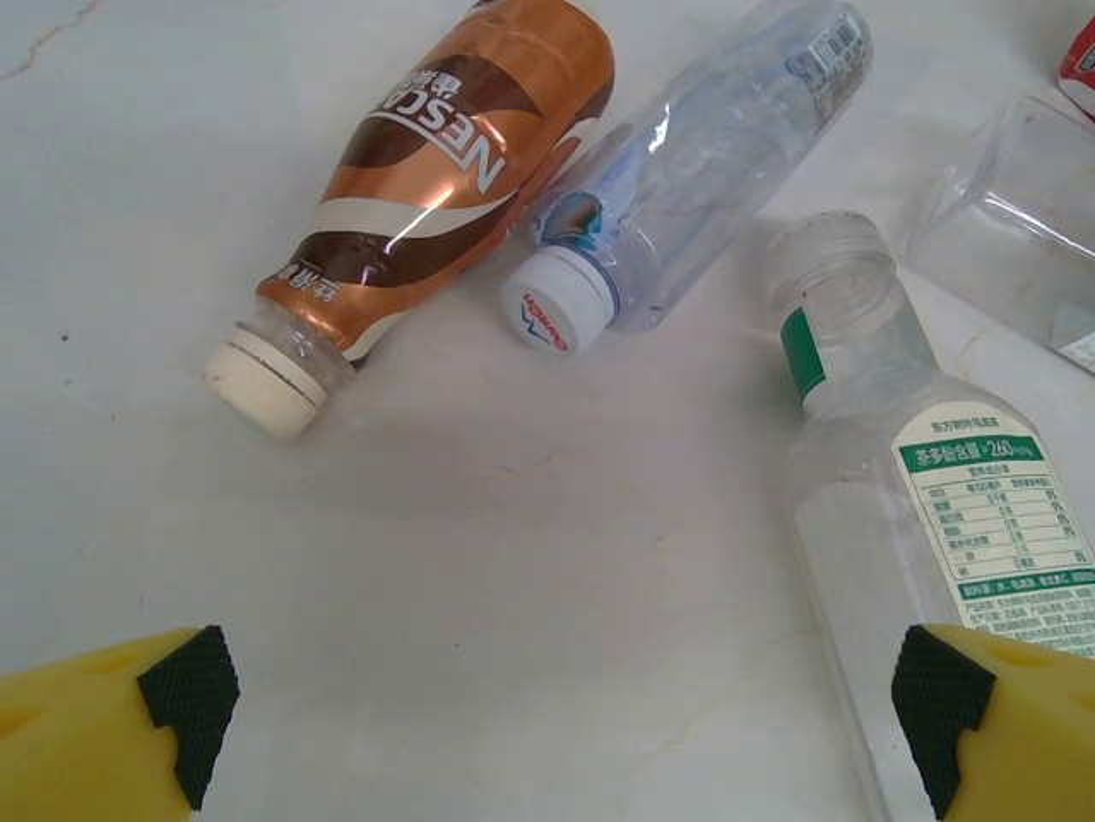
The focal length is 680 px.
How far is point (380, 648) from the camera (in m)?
0.183
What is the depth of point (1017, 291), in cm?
25.8
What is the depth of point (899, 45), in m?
0.336
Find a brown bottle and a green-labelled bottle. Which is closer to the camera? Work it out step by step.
Brown bottle: pixel (454, 172), depth: about 18.9 cm
Green-labelled bottle: pixel (958, 514), depth: about 15.9 cm
Depths: 15.9 < 18.9
Closer: green-labelled bottle
